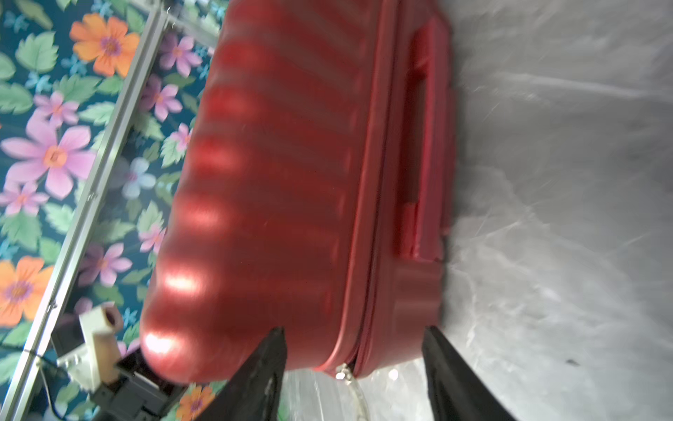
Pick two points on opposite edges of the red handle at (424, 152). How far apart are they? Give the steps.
Physical span ≈ 22.8 cm
Opposite edges: (420, 261), (429, 20)
Span in the image = √((429 − 420)² + (261 − 20)²) = 241 px
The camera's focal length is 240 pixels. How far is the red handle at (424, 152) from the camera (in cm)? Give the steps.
Depth = focal length × physical span / span in the image = 240 × 22.8 / 241 = 22.7 cm
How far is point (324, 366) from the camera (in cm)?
16.5
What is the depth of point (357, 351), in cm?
17.4
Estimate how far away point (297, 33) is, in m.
0.167
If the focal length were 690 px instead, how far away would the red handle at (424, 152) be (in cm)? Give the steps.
Depth = focal length × physical span / span in the image = 690 × 22.8 / 241 = 65.3 cm
